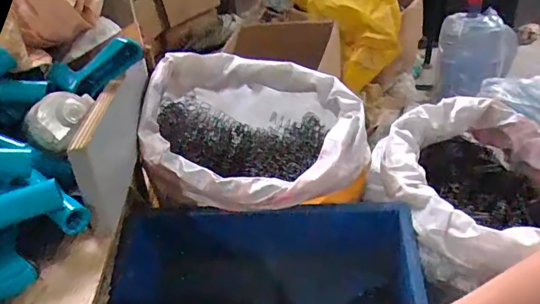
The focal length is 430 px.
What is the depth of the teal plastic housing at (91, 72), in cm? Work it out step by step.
Edge pixels: (46, 92), (143, 50)
Physical size: about 14.8 cm
Size in pixels = sqrt((143 - 46)^2 + (92 - 50)^2) = 106 px
Distance from the camera = focal length * physical size / size in pixels = 430 * 14.8 / 106 = 60.0 cm
